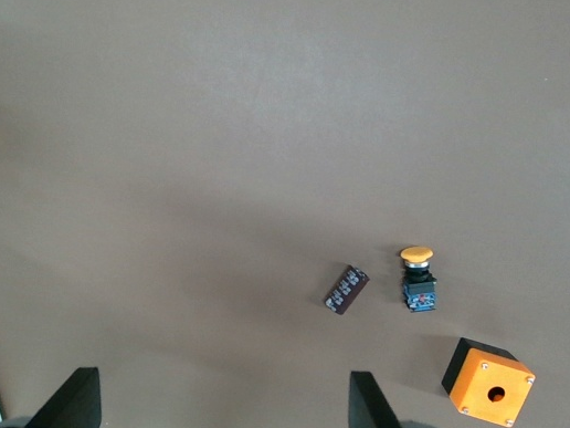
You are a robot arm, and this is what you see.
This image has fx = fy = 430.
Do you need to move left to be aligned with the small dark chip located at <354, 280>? No.
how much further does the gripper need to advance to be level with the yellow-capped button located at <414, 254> About 37 centimetres, forward only.
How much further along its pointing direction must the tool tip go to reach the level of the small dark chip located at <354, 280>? Close to 38 centimetres.
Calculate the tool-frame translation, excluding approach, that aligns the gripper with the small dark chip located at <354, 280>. Move the gripper 14 centimetres to the right and 5 centimetres down.
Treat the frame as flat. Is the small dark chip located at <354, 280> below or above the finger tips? The small dark chip located at <354, 280> appears above the finger tips in the frame.
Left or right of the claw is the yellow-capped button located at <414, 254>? Hmm, right.
